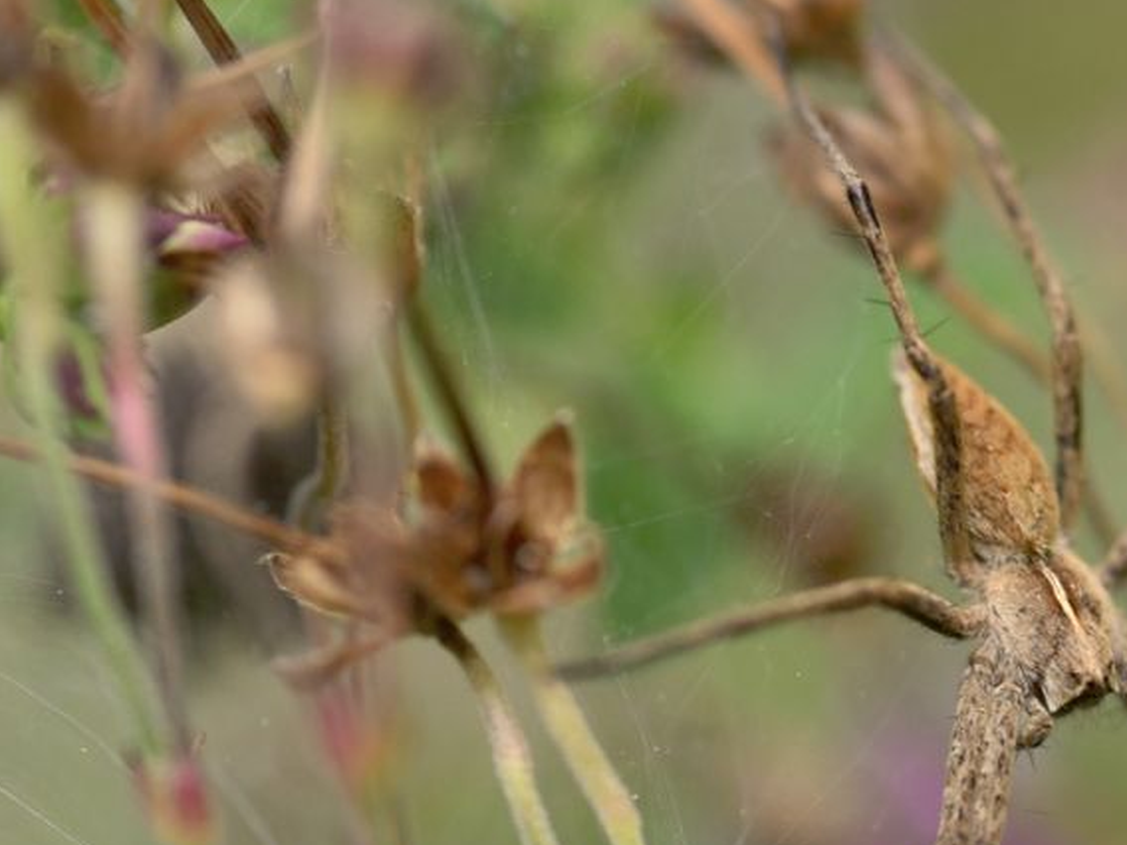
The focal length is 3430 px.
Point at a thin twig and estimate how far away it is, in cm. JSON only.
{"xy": [137, 427], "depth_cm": 9.8}
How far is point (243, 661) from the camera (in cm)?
11.6
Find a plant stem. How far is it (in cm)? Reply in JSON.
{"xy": [40, 397], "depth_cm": 9.5}
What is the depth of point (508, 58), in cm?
12.0
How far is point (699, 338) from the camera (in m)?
0.138
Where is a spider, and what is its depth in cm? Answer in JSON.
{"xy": [1016, 639], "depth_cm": 11.8}
